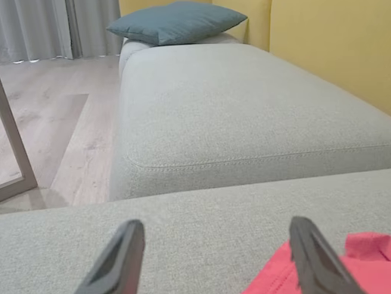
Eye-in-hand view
Prompt: What is the depth separation between pixel (69, 240) and pixel (162, 188), the farther of the two? Give it in m.
Response: 0.23 metres.

Prompt: How far does the blue pillow at pixel (176, 22) sit from pixel (270, 248)? Give it in m.
Response: 1.49 metres.

Prompt: Find the depth of the blue pillow at pixel (176, 22). Give it in m.
Response: 1.66 metres.

